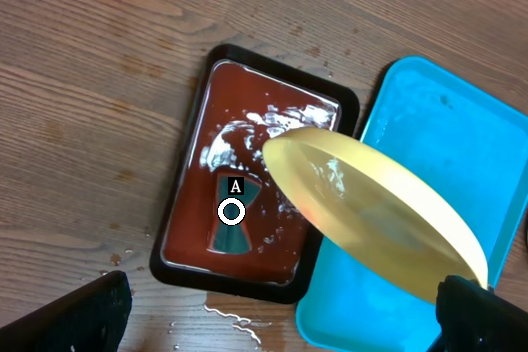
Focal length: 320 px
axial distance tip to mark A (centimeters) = 25.2
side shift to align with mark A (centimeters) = 6.4 left
